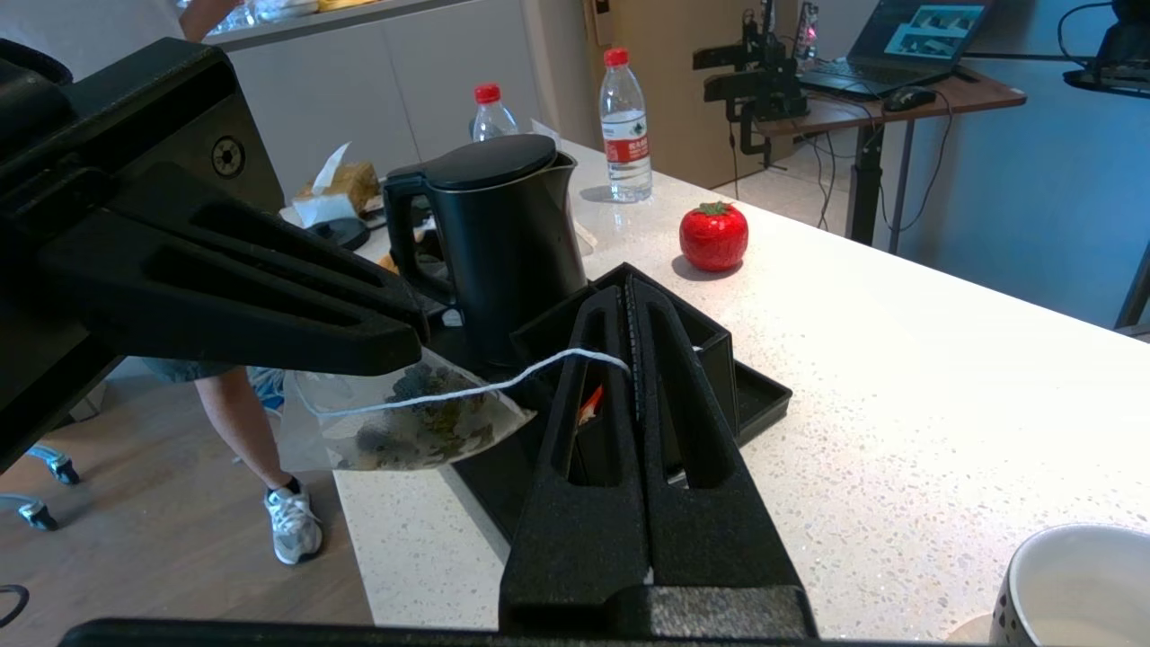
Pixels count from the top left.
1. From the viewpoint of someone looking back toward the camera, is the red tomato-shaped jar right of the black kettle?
no
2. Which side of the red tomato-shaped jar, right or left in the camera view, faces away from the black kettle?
right
